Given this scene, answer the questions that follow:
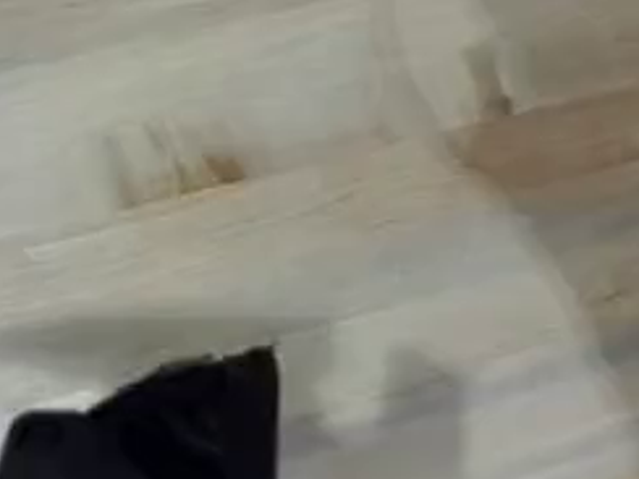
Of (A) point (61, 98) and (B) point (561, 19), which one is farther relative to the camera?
(B) point (561, 19)

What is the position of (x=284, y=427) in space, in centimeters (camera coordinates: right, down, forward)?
(-2.0, 10.6, 52.8)

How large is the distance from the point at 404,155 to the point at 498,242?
0.07 m

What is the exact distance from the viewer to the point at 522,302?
56.4 centimetres

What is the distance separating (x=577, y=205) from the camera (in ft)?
1.90

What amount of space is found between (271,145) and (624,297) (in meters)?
0.23

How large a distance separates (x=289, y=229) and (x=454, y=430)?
0.15m

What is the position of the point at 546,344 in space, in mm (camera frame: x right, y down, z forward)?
(133, 62, 563)

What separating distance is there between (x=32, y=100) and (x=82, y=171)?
48 millimetres

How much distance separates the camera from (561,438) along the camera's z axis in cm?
55.6

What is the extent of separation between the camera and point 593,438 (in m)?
0.56

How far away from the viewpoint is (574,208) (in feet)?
1.90

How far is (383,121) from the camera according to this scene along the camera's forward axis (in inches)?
22.24

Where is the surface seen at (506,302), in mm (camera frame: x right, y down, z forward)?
(109, 37, 562)

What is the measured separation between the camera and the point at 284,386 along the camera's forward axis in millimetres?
531

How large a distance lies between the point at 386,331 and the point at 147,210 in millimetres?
152

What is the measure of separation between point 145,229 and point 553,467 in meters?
0.27

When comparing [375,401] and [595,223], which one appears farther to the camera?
[595,223]

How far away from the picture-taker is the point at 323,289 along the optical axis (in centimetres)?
54.4

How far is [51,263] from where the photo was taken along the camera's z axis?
1.700ft

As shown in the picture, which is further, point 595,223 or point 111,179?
point 595,223
